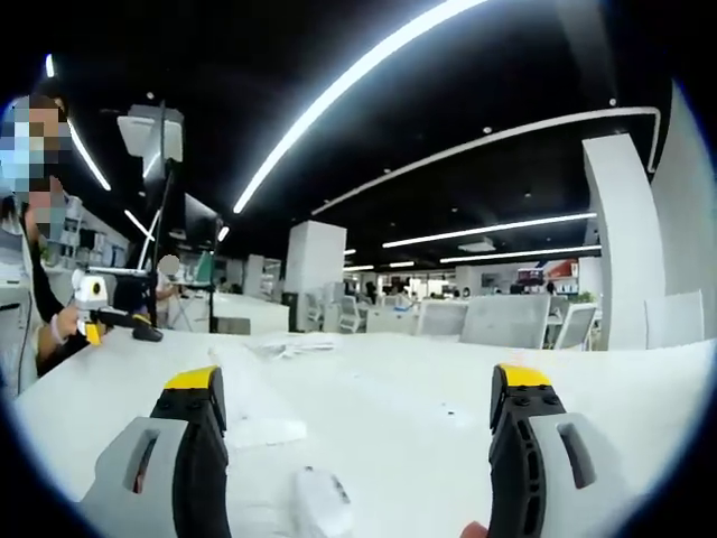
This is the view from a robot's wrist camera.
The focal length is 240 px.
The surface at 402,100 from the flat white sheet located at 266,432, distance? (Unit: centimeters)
Going straight from the surface at 402,100 to the flat white sheet located at 266,432 covers 250.3 cm.

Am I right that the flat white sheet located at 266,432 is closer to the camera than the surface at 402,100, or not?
Yes.

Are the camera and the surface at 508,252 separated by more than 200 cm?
Yes.

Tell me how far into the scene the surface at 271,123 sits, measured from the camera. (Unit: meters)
Measured from the camera, the surface at 271,123 is 2.283 m away.

